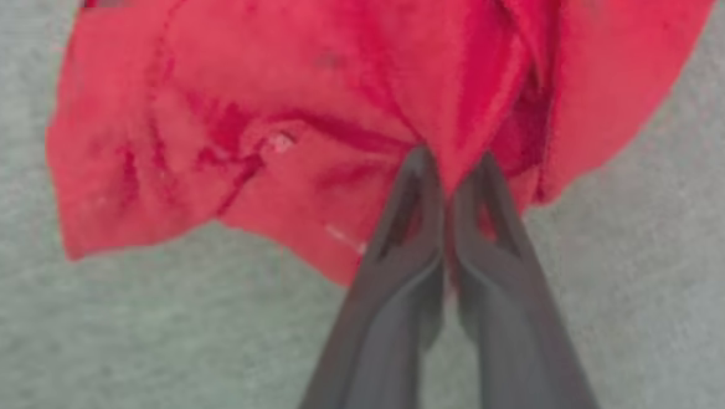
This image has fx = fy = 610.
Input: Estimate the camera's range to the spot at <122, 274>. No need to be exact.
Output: 13 cm
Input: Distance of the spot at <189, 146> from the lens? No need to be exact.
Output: 12 cm
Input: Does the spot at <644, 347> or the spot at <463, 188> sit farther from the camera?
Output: the spot at <644, 347>
